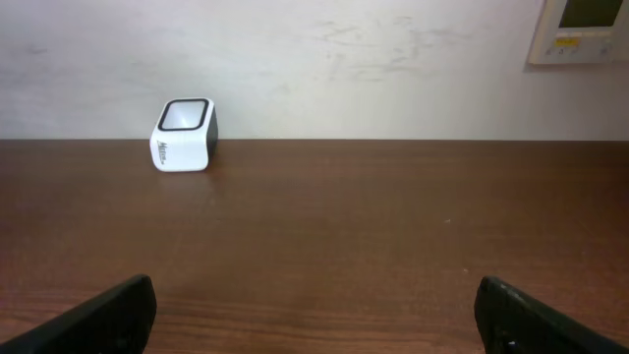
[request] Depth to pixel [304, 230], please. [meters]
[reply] Around 0.387 m
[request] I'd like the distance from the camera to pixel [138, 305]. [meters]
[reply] Around 0.087 m
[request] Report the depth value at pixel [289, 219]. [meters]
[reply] Around 0.406 m
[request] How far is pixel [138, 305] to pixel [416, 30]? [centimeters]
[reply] Around 56.4 cm
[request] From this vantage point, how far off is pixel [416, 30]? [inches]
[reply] Around 20.7 in
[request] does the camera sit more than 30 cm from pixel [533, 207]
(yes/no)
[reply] Yes
